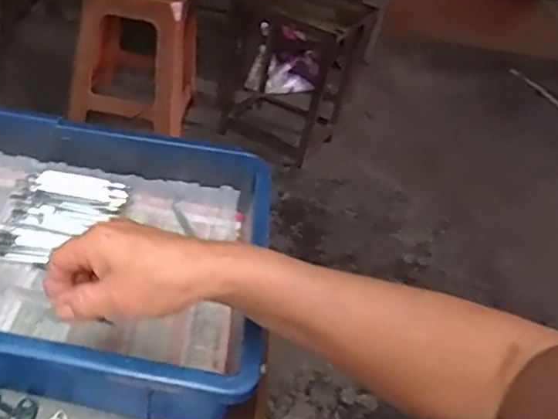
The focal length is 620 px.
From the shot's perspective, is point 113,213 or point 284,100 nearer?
point 113,213

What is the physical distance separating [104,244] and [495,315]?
0.23 m

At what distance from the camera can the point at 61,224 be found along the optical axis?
0.57 metres

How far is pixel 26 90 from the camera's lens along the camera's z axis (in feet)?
6.56

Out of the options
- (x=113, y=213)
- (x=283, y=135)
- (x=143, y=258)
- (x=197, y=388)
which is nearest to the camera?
(x=143, y=258)

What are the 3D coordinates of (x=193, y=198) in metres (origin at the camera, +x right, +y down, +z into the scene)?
(-0.090, -0.012, 0.644)

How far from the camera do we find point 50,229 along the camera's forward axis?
0.56 meters

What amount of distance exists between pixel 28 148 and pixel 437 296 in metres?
0.43

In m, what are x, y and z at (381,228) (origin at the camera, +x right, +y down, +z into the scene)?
(0.260, 0.047, 1.711)

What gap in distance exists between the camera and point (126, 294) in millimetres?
352

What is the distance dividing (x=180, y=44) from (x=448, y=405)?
4.738 ft

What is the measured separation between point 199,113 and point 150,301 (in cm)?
164.2

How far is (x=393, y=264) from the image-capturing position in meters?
1.64

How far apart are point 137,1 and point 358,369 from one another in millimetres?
1412

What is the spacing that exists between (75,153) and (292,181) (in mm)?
1166

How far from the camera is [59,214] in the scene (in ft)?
1.88

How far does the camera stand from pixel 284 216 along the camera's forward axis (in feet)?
5.45

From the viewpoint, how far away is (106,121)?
1.77m

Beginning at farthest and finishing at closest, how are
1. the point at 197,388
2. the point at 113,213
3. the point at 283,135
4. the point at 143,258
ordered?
the point at 283,135 > the point at 113,213 > the point at 197,388 > the point at 143,258

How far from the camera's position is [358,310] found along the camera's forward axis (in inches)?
14.73

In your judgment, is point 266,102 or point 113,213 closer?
point 113,213

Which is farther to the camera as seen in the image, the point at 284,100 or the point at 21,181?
the point at 284,100

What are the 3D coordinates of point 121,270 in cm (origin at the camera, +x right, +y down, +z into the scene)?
(-9.2, 3.6, 35.4)
